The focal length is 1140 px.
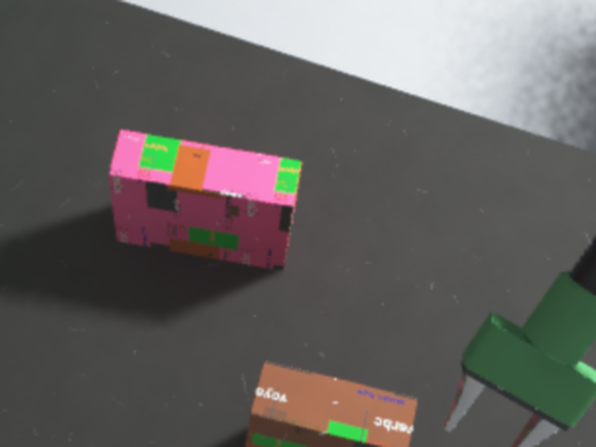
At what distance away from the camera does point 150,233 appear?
136.9cm

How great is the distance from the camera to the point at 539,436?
35.78 inches

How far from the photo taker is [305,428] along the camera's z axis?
1102 millimetres

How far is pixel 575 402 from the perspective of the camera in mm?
893

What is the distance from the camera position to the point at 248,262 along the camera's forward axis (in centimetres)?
139.8

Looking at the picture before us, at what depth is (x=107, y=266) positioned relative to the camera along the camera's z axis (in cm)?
138.5

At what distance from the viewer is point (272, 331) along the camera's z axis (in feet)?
4.472
